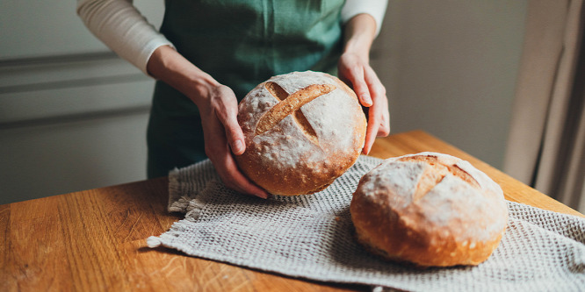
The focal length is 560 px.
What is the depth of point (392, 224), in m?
0.734
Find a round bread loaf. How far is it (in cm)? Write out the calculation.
Position in the image: (429, 210)
Edges: (351, 203), (506, 219)
Apparent span = sqrt((506 - 351)^2 + (219 - 203)^2) = 156 px
Real span ≈ 20.5 cm
Depth = focal length * real span / apparent span = 560 * 20.5 / 156 = 73.6 cm
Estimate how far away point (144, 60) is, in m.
0.998
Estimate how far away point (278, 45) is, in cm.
104.7
